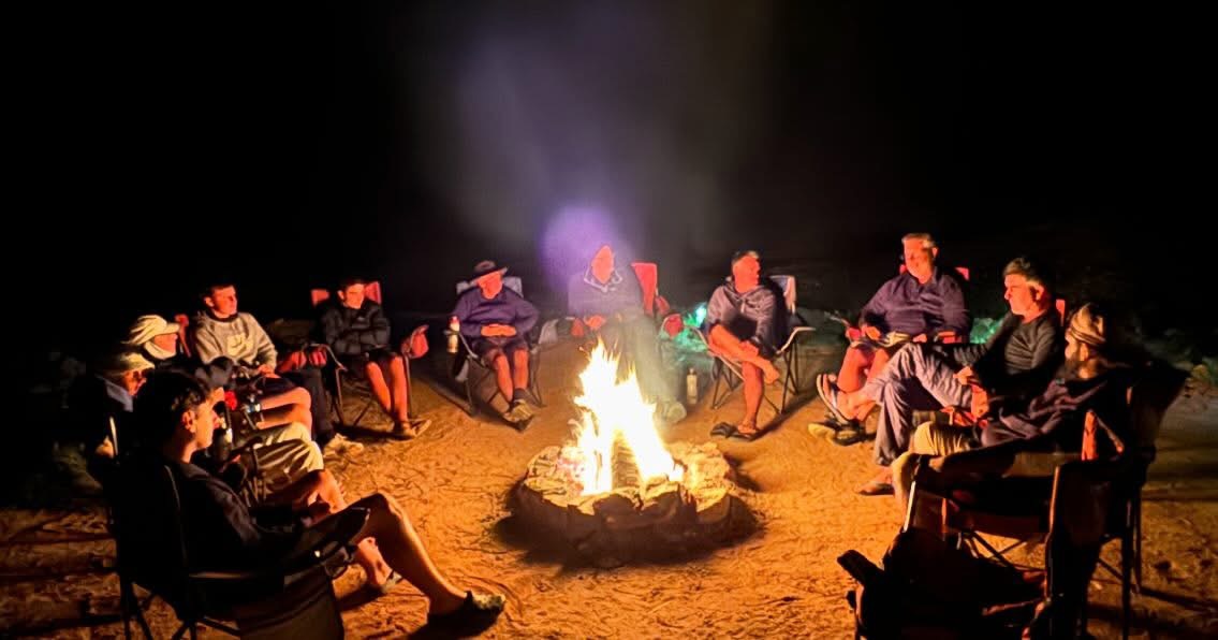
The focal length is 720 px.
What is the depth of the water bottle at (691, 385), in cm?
661.3
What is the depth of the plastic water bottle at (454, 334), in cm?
627.0
